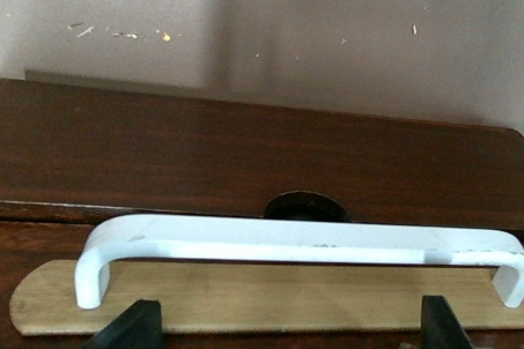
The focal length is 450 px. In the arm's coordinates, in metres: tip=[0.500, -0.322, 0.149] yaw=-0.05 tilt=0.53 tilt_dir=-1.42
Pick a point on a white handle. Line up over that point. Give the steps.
White handle: pixel (144, 236)
Where the gripper would land: (290, 307)
Offset right in the picture: about -0.043 m
Offset up in the picture: about 0.042 m
Picture right, in the arm's axes = (cos(yaw), sin(yaw)) = (cos(-0.05), sin(-0.05)) = (0.999, -0.050)
Picture up, in the arm's axes = (-sin(yaw), cos(yaw)) = (0.050, 0.999)
Move = offset right * picture right + offset up * picture up = -0.043 * (0.999, -0.050) + 0.042 * (0.050, 0.999) = (-0.041, 0.044) m
Target = tip + move = (0.500, -0.322) + (-0.041, 0.044) = (0.459, -0.278) m
Distance to move = sqrt((-0.041)^2 + 0.044^2) = 0.060 m
Lined up to begin with (within 0.02 m)? 0.060 >= 0.02, so no
